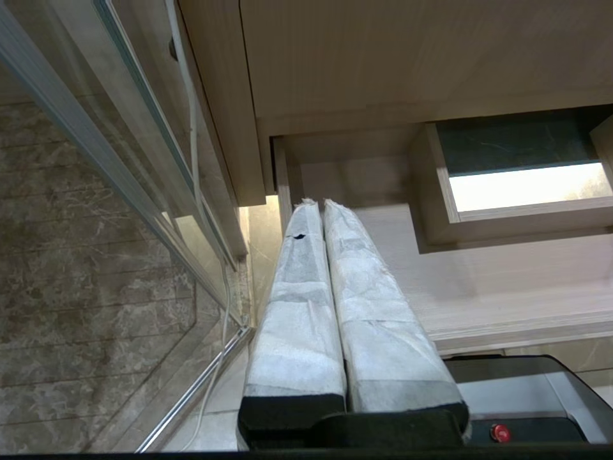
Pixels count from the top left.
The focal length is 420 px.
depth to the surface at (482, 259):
78.7 cm
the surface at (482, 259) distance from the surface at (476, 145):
27.0 cm
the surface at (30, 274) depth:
98.1 cm
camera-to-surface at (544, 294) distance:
76.9 cm
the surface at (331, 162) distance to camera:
84.1 cm
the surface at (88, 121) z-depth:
23.2 cm
